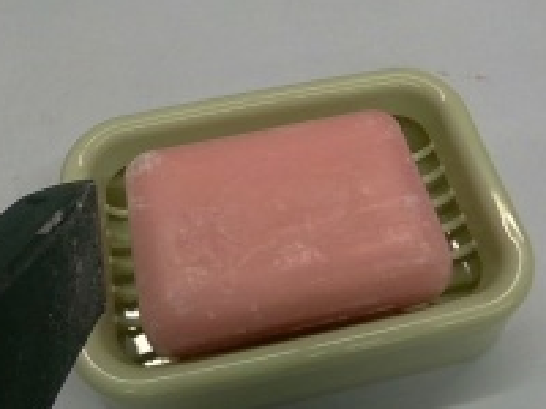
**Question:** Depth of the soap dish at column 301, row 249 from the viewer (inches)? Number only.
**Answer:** 5.6

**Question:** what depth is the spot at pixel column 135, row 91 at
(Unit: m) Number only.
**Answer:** 0.224

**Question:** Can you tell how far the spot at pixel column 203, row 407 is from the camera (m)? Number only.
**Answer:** 0.155

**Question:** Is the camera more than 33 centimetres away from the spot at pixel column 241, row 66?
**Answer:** Nope

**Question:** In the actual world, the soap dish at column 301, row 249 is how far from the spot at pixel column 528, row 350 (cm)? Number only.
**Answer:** 8.2

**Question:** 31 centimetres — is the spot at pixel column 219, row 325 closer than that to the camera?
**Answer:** Yep

